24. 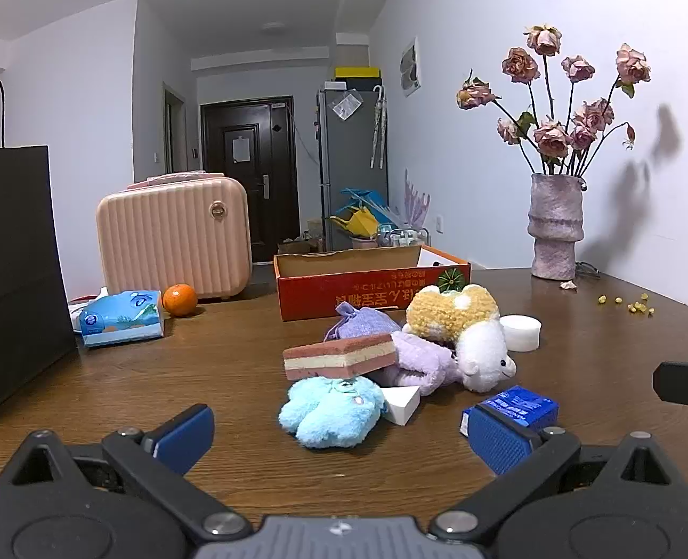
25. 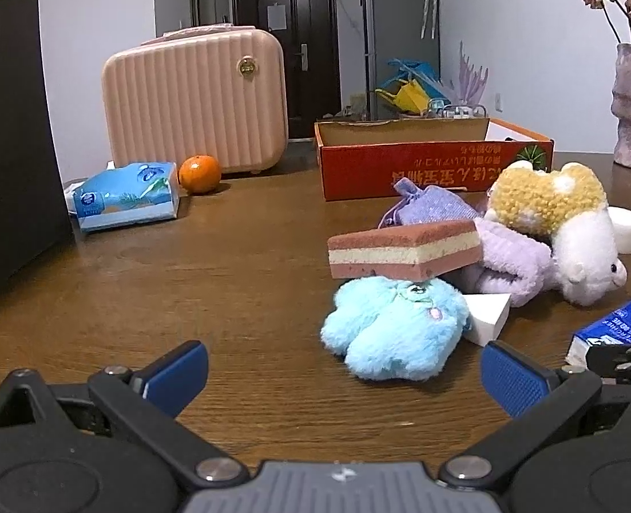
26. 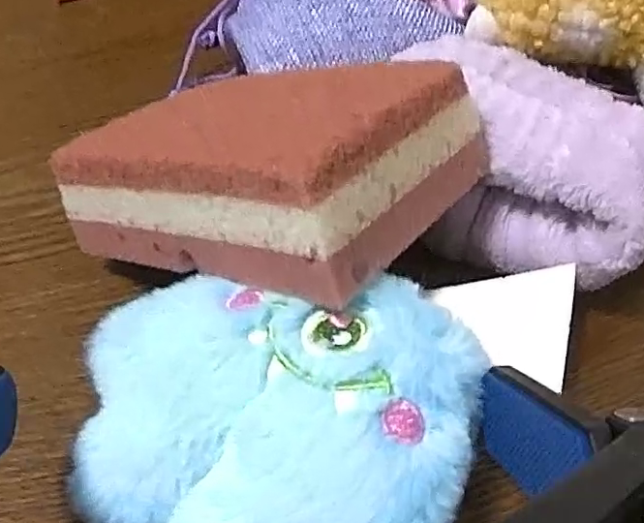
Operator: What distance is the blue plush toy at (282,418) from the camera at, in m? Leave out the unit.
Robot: 0.134
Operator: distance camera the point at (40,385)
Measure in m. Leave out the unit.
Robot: 0.181
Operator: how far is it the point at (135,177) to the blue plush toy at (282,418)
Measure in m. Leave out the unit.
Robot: 0.071
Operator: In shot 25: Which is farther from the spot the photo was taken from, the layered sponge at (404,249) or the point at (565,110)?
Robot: point at (565,110)
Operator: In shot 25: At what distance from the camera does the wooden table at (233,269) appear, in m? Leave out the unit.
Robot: 0.385
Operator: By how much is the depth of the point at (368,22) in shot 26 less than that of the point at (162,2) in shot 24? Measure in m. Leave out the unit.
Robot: 2.241
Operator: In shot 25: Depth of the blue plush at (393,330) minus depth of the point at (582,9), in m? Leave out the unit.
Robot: -0.752
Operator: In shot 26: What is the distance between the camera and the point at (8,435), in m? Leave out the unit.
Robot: 0.132
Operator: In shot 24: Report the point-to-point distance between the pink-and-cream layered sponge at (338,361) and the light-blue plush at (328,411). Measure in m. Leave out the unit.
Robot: 0.053
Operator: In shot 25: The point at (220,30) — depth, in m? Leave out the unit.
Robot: 0.641
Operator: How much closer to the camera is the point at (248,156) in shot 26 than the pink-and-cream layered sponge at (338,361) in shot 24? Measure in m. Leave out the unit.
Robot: 0.200
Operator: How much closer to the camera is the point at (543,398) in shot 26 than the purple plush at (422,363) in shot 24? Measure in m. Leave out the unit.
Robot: 0.244
